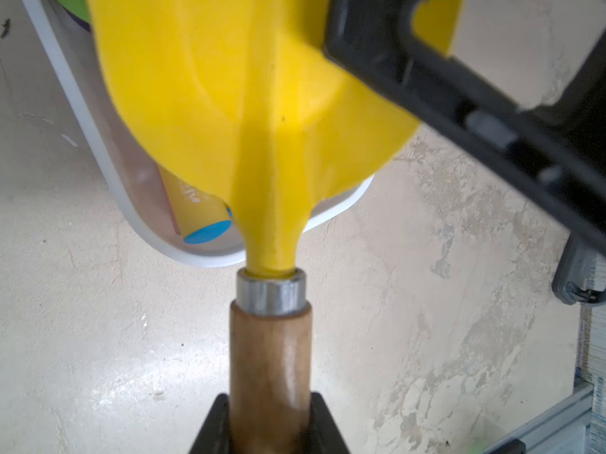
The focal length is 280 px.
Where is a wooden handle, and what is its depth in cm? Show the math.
Position in the image: (270, 342)
Edge pixels: (229, 404), (309, 405)
Size in the image = sqrt((309 - 229)**2 + (405 - 404)**2) = 80 px
Real size ~ 2.0 cm
Distance = focal length * real size / size in the image = 280 * 2.0 / 80 = 7.0 cm
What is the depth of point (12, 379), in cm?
17.4
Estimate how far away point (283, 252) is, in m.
0.07
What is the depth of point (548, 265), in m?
0.39
